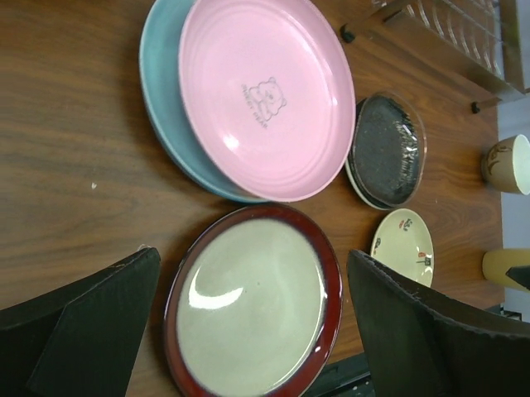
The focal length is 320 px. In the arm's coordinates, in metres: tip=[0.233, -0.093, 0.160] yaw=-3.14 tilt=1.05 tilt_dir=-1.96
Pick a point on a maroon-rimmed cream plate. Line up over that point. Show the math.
Maroon-rimmed cream plate: at (254, 305)
Going straight down, the gripper lands at: (158, 242)
Error right in the image ≈ 0.090 m
Error up in the image ≈ -0.062 m
Image right, in the arm's axes = (cos(yaw), sin(yaw)) = (cos(-3.14), sin(-3.14)) = (-1.000, -0.002)
Image up, in the arm's axes = (-sin(yaw), cos(yaw)) = (0.002, -1.000)
Move = error right · image right + error up · image up = 0.090 · (-1.000, -0.002) + (-0.062) · (0.002, -1.000) = (-0.090, 0.062) m
New position = tip + move = (0.233, -0.093) + (-0.090, 0.062) = (0.143, -0.031) m
Distance to move = √((-0.090)² + 0.062²) = 0.109 m
Lined up before the move (within 0.02 m)? 0.109 ≥ 0.02, so no
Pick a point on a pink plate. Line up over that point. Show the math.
Pink plate: at (267, 84)
Going straight down, the gripper lands at: (158, 242)
Error right in the image ≈ 0.086 m
Error up in the image ≈ 0.148 m
Image right, in the arm's axes = (cos(yaw), sin(yaw)) = (cos(-3.14), sin(-3.14)) = (-1.000, -0.002)
Image up, in the arm's axes = (-sin(yaw), cos(yaw)) = (0.002, -1.000)
Move = error right · image right + error up · image up = 0.086 · (-1.000, -0.002) + 0.148 · (0.002, -1.000) = (-0.086, -0.148) m
New position = tip + move = (0.233, -0.093) + (-0.086, -0.148) = (0.147, -0.241) m
Distance to move = √((-0.086)² + (-0.148)²) = 0.171 m
Lined up before the move (within 0.02 m)? 0.171 ≥ 0.02, so no
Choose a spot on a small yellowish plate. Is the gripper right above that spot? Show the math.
Small yellowish plate: at (402, 244)
Going straight down, the gripper lands at: (158, 242)
Error right in the image ≈ 0.348 m
Error up in the image ≈ -0.010 m
Image right, in the arm's axes = (cos(yaw), sin(yaw)) = (cos(-3.14), sin(-3.14)) = (-1.000, -0.002)
Image up, in the arm's axes = (-sin(yaw), cos(yaw)) = (0.002, -1.000)
Move = error right · image right + error up · image up = 0.348 · (-1.000, -0.002) + (-0.010) · (0.002, -1.000) = (-0.348, 0.009) m
New position = tip + move = (0.233, -0.093) + (-0.348, 0.009) = (-0.115, -0.084) m
Distance to move = √((-0.348)² + 0.009²) = 0.348 m
Lined up (within 0.02 m)? 0.348 ≥ 0.02, so no
